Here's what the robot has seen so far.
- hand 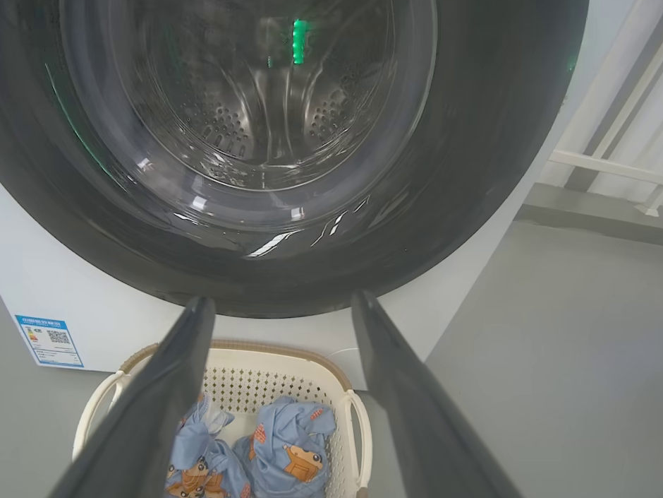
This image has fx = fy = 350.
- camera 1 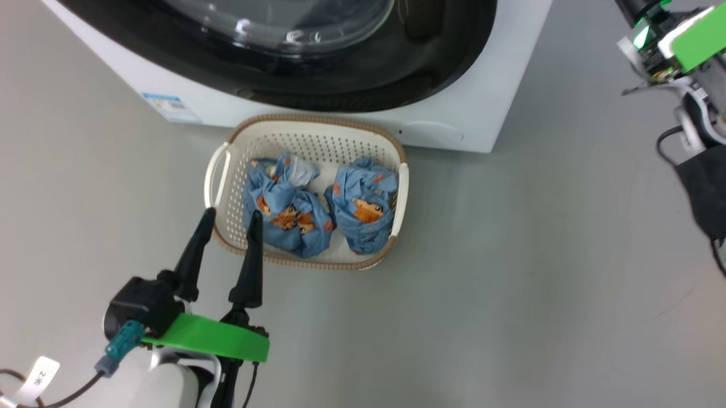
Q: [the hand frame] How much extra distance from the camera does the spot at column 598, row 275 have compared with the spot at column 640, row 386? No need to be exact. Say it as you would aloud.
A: thirty-three centimetres
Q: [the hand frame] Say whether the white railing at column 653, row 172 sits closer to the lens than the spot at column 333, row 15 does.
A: nope
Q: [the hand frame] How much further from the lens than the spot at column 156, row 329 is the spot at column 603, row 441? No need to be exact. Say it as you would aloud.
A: eighteen centimetres
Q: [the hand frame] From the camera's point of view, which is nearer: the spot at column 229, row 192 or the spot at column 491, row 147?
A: the spot at column 491, row 147
